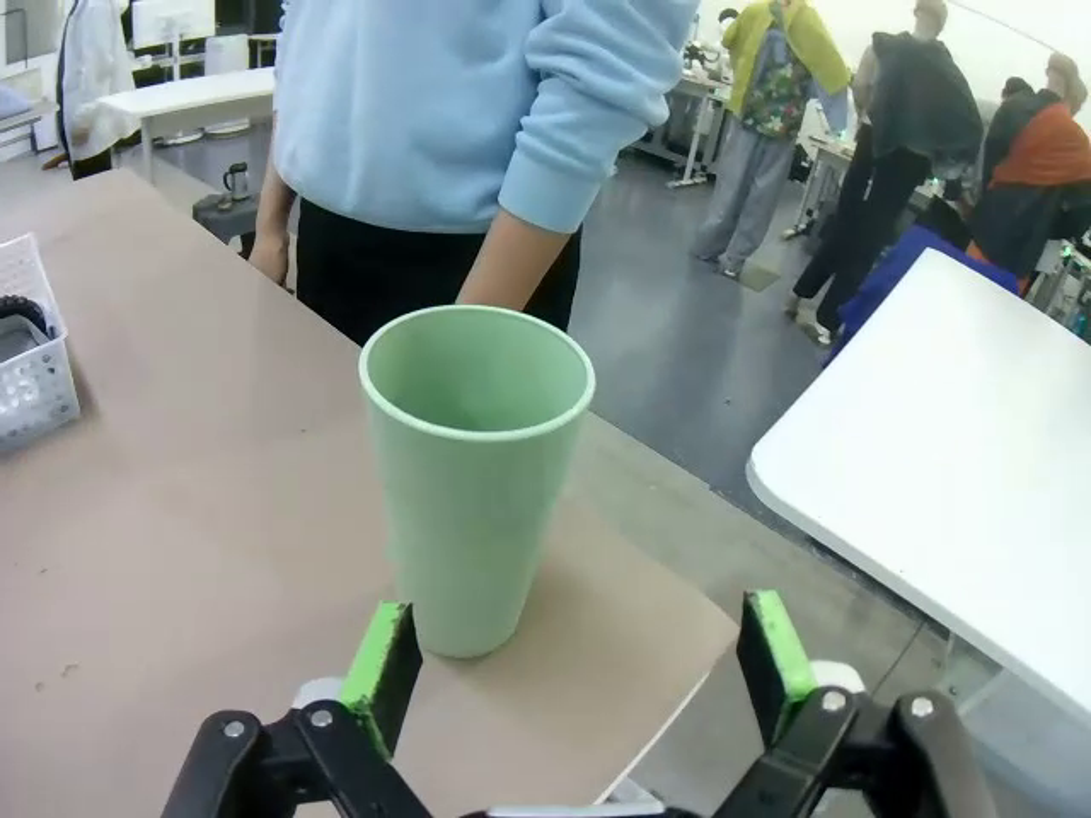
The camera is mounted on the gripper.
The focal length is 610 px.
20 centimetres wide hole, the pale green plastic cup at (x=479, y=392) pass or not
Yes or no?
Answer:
Yes
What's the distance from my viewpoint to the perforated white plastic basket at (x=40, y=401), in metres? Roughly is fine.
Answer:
The depth is 0.35 metres.
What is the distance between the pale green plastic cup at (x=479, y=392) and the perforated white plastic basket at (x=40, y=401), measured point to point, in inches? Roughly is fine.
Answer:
roughly 14 inches
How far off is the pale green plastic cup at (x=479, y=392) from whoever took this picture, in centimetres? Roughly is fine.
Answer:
That's 28 centimetres.
